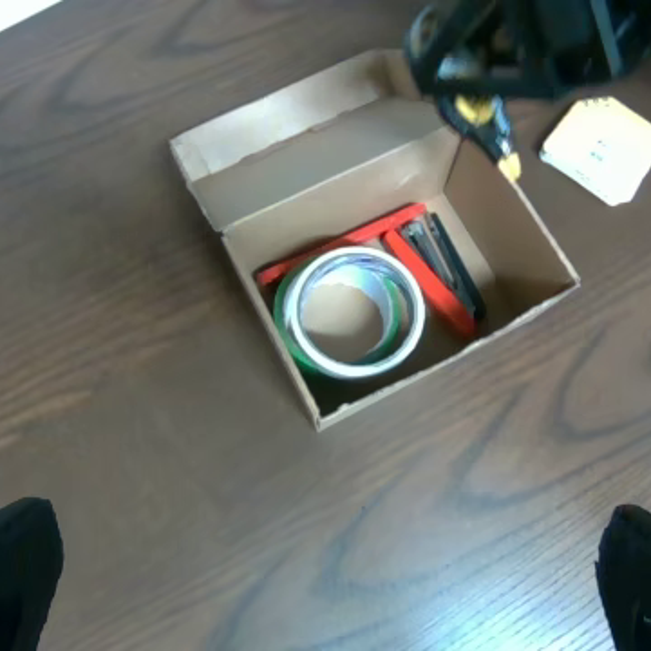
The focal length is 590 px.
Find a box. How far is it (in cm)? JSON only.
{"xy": [340, 150], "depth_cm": 42.7}
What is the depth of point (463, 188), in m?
0.46
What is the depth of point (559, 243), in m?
0.49
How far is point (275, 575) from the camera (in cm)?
42.3
